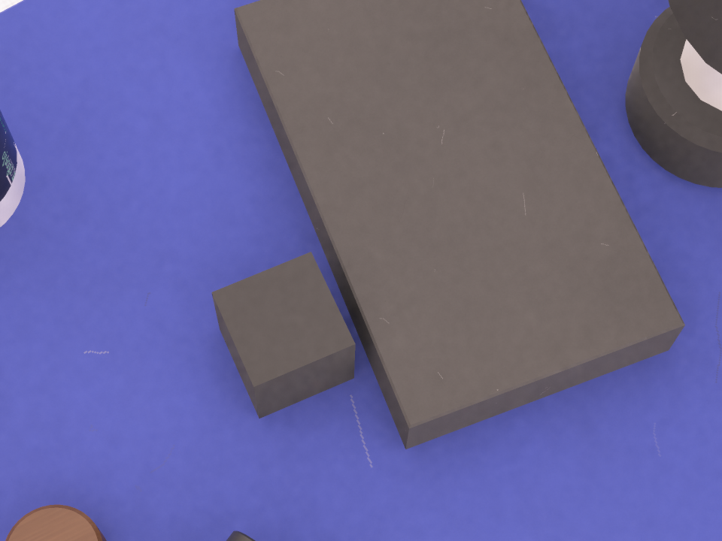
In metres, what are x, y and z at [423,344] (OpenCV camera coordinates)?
(0.021, 0.025, 0.484)

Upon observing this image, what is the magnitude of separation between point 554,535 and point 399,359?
0.264 ft

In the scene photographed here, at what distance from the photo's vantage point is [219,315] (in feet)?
1.604

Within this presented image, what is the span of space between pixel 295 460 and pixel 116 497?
0.062 m

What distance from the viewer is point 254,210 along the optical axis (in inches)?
20.99

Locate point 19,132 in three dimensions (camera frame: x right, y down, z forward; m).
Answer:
(-0.129, -0.052, 0.544)

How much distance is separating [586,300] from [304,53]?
137mm

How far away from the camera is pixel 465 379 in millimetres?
480

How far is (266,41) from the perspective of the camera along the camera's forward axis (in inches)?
20.81

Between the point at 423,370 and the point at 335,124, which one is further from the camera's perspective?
the point at 335,124

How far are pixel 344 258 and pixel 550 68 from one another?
107 millimetres

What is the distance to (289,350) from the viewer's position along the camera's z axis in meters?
0.474

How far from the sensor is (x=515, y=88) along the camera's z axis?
0.523 m

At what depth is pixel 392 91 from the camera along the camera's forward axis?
0.521 m

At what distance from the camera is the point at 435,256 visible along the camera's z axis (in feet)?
1.630

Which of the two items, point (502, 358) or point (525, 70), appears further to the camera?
point (525, 70)
